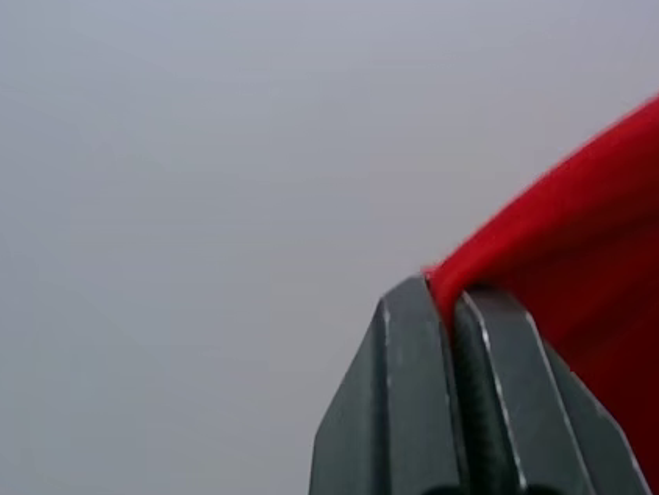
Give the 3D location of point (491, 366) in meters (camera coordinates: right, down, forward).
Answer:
(0.019, 0.014, 0.070)

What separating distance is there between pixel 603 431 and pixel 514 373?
1.1 centimetres

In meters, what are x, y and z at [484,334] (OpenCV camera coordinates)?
(0.019, 0.011, 0.075)

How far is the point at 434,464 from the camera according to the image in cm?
6.1

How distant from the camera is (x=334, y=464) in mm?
67

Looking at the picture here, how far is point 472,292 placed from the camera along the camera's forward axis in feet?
0.280

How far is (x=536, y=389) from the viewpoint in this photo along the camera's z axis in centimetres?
6.8

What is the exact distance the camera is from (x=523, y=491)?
59mm

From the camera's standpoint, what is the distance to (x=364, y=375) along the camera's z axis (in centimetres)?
7.3

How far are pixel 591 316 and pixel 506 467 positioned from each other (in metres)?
0.036

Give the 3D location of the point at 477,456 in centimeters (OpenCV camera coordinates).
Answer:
(1.6, 2.3, 6.8)

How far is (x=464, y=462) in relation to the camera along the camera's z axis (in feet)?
0.206

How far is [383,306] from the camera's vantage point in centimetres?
8.1

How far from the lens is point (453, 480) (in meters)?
0.060
